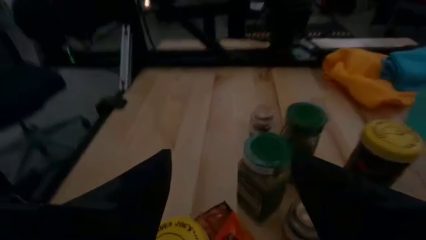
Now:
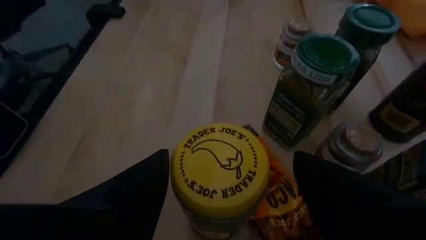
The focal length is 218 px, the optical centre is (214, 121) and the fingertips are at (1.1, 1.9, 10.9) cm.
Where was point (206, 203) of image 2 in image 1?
out of view
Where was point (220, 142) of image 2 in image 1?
[174, 235]
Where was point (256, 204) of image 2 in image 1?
out of view
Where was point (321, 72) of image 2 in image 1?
[262, 166]
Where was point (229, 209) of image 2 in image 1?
out of view
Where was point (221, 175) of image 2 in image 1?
out of view
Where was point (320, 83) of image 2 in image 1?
[263, 173]
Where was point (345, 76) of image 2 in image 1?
[283, 166]
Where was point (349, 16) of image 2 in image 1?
[289, 114]
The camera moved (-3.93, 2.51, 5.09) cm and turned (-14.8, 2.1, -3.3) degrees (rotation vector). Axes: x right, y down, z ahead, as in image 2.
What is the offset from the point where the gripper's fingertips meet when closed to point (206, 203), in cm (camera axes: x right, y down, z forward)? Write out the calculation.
Match in image 1: out of view, so can't triangulate
Depth: about 9.3 cm
Right of the camera = (x - centre x) * depth / focal length = (206 - 214) * 9.3 / 218 = -0.3 cm
Down from the camera = (y - centre y) * depth / focal length = (203 - 121) * 9.3 / 218 = 3.5 cm
From the fingertips = (right, down, depth) - fingertips = (-0.3, 3.5, 9.3) - (1.1, 1.9, 10.9) = (-1.4, 1.6, -1.6) cm
Between the fingers? maybe
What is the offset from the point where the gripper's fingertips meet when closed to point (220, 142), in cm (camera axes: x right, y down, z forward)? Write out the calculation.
Match in image 1: (174, 235)
Lens distortion: small
With the camera's turn undone = (174, 235) rotated by (14.8, -2.1, 3.3) degrees = (165, 169)
Parallax in x = 165 - 220 = -55 px
Pixels from centre = 165 - 214 = -49 px
Depth = (focal length * move right - pixels from centre * move ahead) / parallax = (218 * (-3.93) - (-49) * 5.09) / (-55) = (-856.74 - (-249.41)) / (-55) = -607.33 / (-55) = 11.0 cm
Right of the camera = (x - centre x) * depth / focal length = (220 - 214) * 11.0 / 218 = 0.3 cm
Down from the camera = (y - centre y) * depth / focal length = (142 - 121) * 11.0 / 218 = 1.1 cm
From the fingertips = (right, down, depth) - fingertips = (0.3, 1.1, 11.0) - (1.1, 1.9, 10.9) = (-0.8, -0.8, 0.1) cm
Between the fingers? yes
